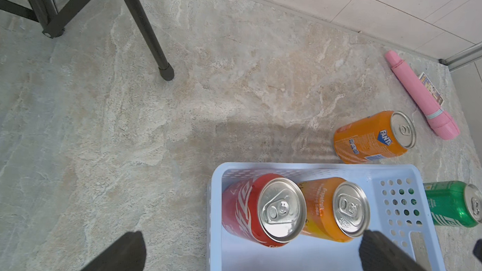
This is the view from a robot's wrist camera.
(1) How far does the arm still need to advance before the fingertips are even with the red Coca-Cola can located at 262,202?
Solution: 9.2 cm.
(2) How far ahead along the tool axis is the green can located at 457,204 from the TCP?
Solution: 18.2 cm.
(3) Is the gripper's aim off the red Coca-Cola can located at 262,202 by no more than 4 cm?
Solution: Nope.
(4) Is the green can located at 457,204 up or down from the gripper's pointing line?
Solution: Down.
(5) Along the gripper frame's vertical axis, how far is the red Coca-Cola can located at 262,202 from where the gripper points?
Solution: Down: 8.3 cm.
